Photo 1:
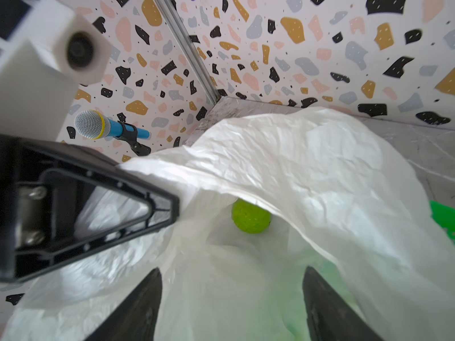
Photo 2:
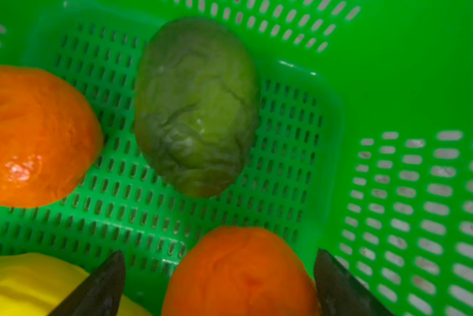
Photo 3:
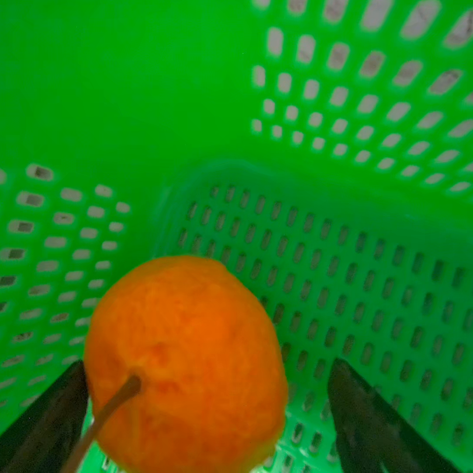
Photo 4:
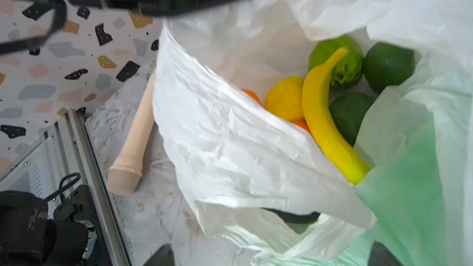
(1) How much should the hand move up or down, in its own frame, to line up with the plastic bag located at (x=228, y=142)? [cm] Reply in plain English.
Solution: Move 1.2 cm up.
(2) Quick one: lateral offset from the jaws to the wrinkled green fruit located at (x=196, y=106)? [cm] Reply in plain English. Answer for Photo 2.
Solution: It comes to 0.7 cm left.
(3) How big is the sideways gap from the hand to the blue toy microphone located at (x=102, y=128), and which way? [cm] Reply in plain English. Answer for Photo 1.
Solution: Approximately 24.3 cm left.
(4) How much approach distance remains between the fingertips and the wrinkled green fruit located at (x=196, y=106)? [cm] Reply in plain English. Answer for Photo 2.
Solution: 1.0 cm.
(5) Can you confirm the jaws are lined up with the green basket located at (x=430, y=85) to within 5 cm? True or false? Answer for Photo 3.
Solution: false
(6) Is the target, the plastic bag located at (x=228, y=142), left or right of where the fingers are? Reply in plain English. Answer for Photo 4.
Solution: For the plastic bag located at (x=228, y=142), it's left.
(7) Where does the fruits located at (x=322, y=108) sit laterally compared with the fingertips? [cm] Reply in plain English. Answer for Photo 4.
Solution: Roughly 6.4 cm right for the fruits located at (x=322, y=108).
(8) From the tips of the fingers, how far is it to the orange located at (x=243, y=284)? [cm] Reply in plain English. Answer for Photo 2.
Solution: Around 2.0 cm to the orange located at (x=243, y=284).
